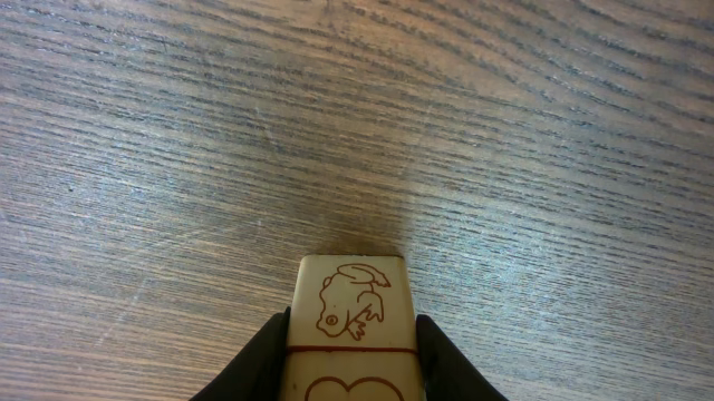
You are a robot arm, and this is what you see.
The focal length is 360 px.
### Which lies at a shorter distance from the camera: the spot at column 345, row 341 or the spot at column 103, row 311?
The spot at column 345, row 341.

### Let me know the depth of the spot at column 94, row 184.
9.3 centimeters.

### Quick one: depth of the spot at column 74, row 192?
9.4 centimeters.

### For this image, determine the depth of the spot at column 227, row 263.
10.7 centimeters.

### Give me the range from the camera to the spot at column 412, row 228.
9.9 centimeters.

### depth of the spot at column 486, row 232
9.9 centimeters.

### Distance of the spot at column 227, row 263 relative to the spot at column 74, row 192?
4.4 centimeters.

